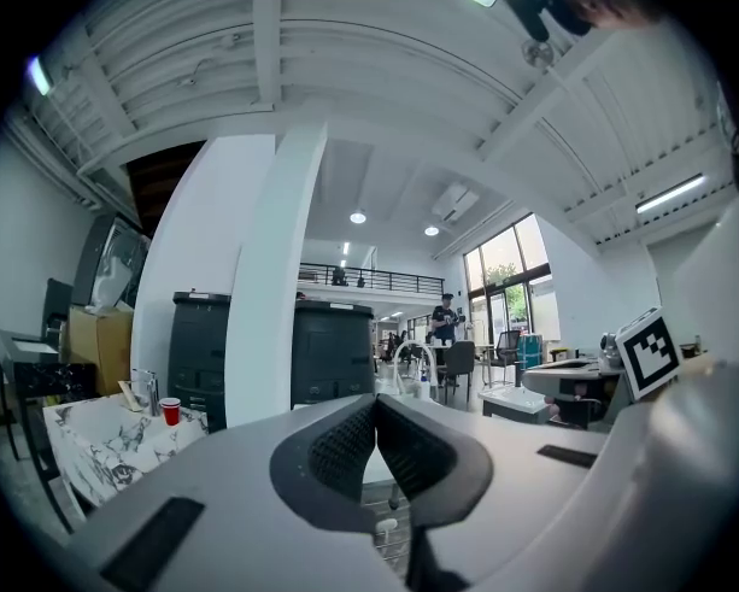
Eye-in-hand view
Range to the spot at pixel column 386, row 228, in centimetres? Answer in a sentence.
Seen from the camera, the spot at pixel column 386, row 228 lies at a depth of 672.8 cm.

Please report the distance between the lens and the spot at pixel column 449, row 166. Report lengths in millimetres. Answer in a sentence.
In this image, the depth of the spot at pixel column 449, row 166 is roughly 1448 mm.

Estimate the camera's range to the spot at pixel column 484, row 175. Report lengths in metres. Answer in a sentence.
The camera sees the spot at pixel column 484, row 175 at a depth of 1.465 m.

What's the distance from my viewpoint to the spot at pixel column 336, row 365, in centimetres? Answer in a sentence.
From where the picture was taken, the spot at pixel column 336, row 365 is about 95.5 cm away.

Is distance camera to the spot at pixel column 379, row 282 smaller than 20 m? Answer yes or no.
Yes.

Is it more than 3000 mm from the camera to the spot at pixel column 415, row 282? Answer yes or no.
Yes.

